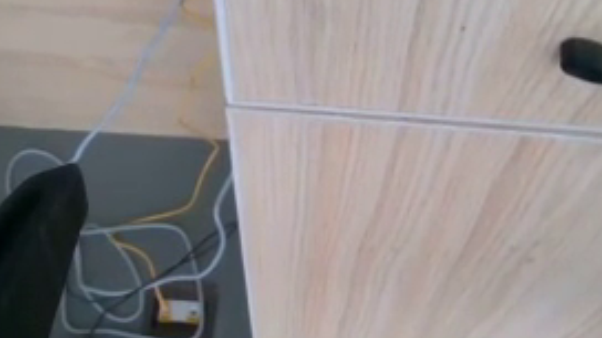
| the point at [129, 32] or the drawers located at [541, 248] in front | The drawers located at [541, 248] |
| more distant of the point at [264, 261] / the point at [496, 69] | The point at [264, 261] |
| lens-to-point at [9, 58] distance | 42.4 in |
